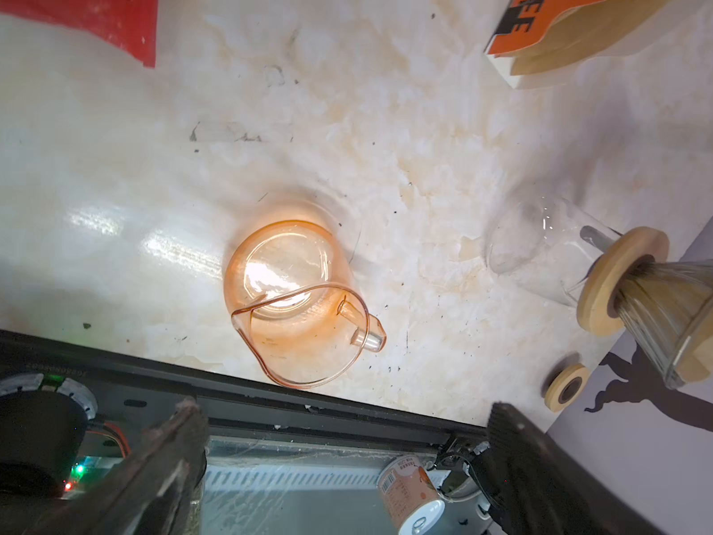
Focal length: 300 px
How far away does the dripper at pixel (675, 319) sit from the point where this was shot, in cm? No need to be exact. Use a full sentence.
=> The photo places the dripper at pixel (675, 319) at a depth of 22 centimeters.
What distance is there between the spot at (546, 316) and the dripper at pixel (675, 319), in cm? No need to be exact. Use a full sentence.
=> The vector from the spot at (546, 316) to the dripper at pixel (675, 319) has a length of 29 centimeters.
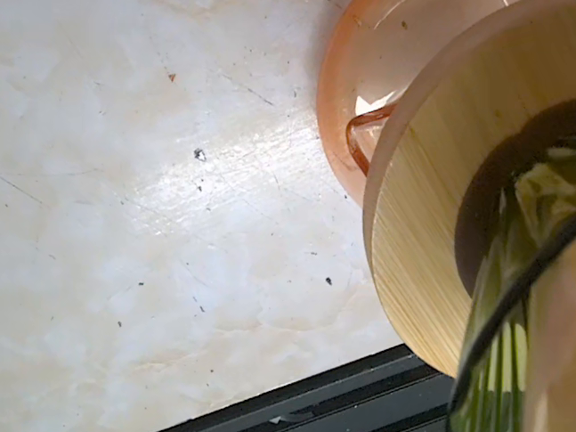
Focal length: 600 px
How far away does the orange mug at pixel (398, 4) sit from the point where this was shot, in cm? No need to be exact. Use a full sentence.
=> The photo places the orange mug at pixel (398, 4) at a depth of 21 centimeters.
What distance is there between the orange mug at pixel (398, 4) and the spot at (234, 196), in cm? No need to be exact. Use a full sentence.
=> The vector from the orange mug at pixel (398, 4) to the spot at (234, 196) has a length of 9 centimeters.
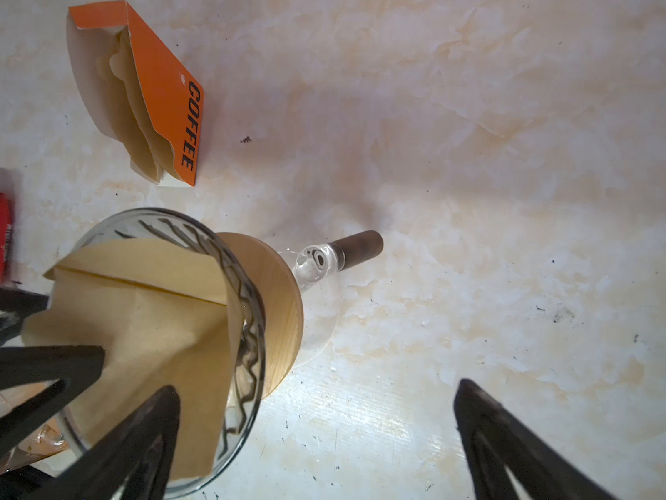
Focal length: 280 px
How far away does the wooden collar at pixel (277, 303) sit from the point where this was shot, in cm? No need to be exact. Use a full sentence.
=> The photo places the wooden collar at pixel (277, 303) at a depth of 16 centimeters.
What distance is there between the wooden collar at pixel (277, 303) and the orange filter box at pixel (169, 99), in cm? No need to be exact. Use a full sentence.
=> The vector from the wooden collar at pixel (277, 303) to the orange filter box at pixel (169, 99) has a length of 22 centimeters.
